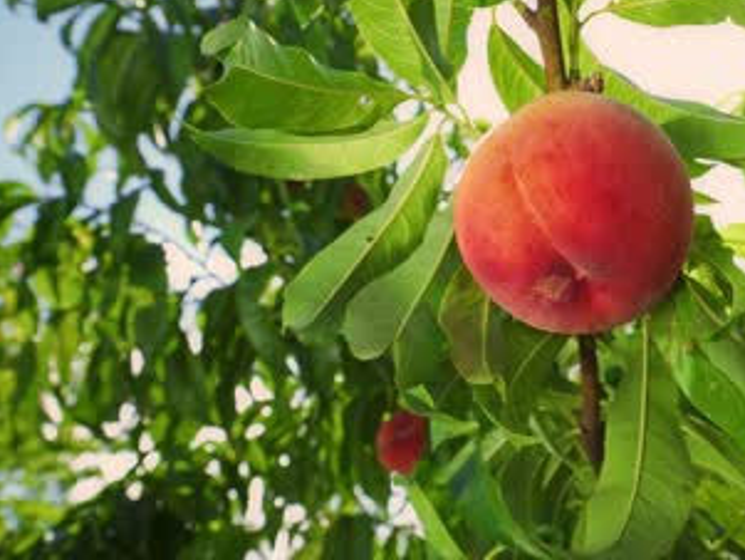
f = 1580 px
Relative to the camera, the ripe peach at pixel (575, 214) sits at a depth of 458 mm.
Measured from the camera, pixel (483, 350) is 516 mm away.
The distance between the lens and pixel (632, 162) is 459 mm.
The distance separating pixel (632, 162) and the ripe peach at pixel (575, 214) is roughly 22 mm.
